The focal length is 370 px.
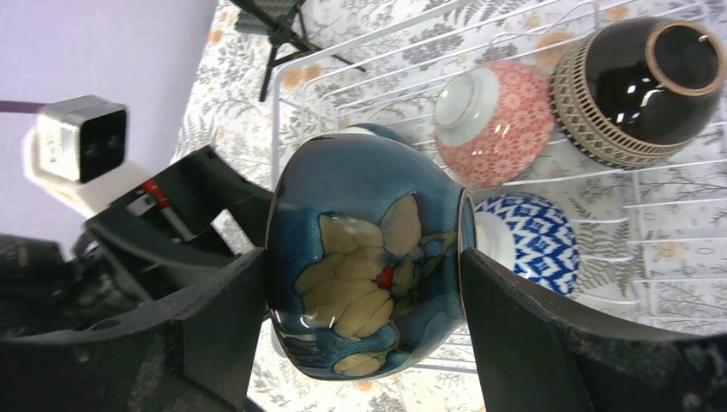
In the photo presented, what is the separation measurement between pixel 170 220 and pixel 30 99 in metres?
0.506

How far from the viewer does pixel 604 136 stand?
0.256 m

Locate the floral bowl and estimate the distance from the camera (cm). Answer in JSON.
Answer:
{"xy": [363, 267], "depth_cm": 13.2}

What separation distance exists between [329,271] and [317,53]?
1.435ft

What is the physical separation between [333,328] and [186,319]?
0.064 meters

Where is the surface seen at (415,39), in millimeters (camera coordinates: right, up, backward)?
(60, 211, -459)

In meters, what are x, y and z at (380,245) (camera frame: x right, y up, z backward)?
(0.005, -0.013, -0.133)

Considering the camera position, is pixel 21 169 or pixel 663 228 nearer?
pixel 663 228

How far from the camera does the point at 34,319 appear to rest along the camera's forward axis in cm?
22.2

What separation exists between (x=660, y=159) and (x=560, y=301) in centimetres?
25.0

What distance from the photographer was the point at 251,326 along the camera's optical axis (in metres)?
0.121

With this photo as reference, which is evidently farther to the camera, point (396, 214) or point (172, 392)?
point (396, 214)

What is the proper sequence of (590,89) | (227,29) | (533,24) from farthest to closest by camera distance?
(227,29), (533,24), (590,89)

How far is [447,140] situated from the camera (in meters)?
0.317

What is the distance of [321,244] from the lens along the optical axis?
0.132 meters

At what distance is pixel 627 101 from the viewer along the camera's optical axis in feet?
0.792

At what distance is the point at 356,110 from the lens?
1.603 feet

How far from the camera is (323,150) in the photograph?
0.151 m
